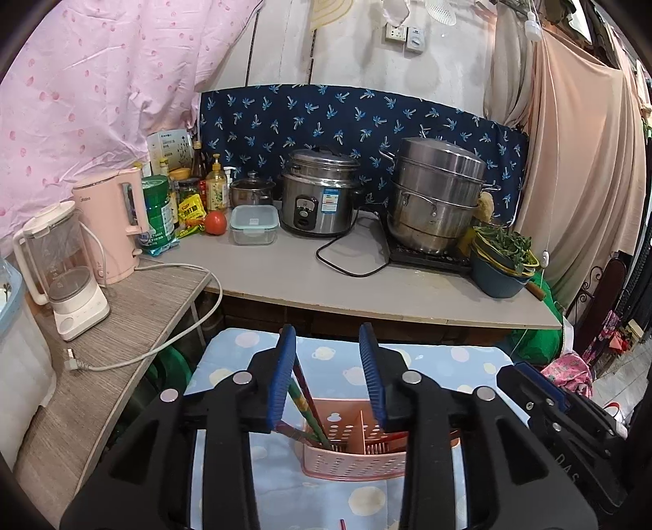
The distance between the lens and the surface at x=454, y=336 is 0.74 m.
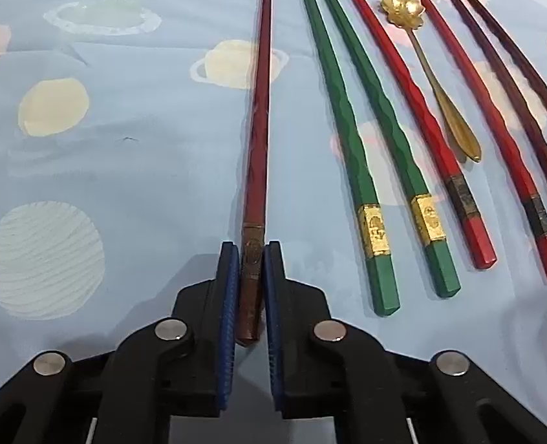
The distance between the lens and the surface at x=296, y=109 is 0.16 m.
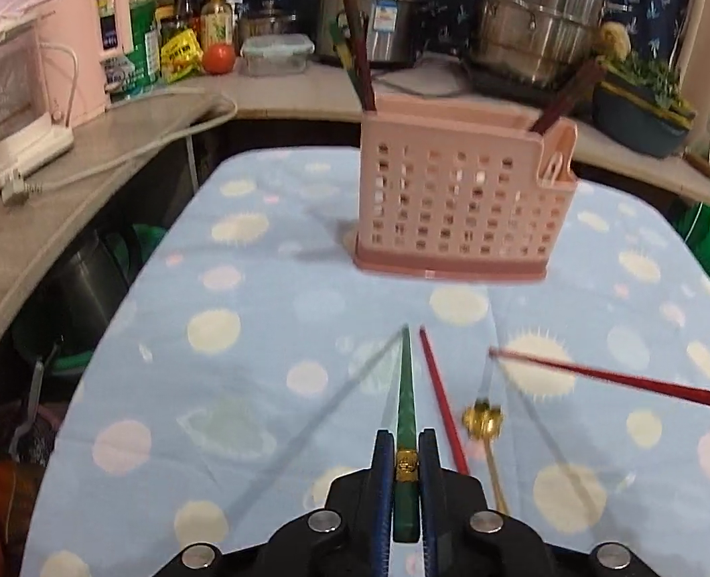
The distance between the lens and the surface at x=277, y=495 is 0.22 m.
